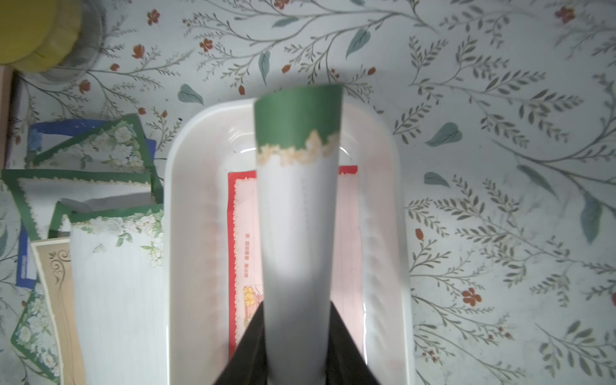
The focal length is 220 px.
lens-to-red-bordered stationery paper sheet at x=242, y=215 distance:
21.3 centimeters
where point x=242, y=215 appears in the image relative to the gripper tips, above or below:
above
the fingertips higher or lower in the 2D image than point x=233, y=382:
higher
